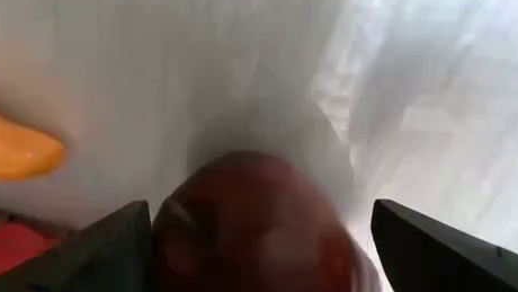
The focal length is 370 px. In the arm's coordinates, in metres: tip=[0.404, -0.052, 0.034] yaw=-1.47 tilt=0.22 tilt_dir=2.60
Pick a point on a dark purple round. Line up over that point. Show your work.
Dark purple round: pixel (256, 255)
Spot straight below the gripper: (262, 218)
Gap right in the picture ≈ -0.001 m
Gap up in the picture ≈ 0.001 m
Picture right, in the arm's axes = (cos(yaw), sin(yaw)) = (cos(-1.47), sin(-1.47)) = (0.101, -0.995)
Picture up, in the arm's axes = (-sin(yaw), cos(yaw)) = (0.995, 0.101)
Move = gap right * picture right + gap up * picture up = -0.001 * (0.101, -0.995) + 0.001 * (0.995, 0.101) = (0.001, 0.001) m
Goal = tip + move = (0.404, -0.052) + (0.001, 0.001) = (0.405, -0.051) m
Length of the move = sqrt(0.001^2 + 0.001^2) = 0.001 m
Lined up before the move (within 0.02 m)? 0.001 < 0.02, so yes
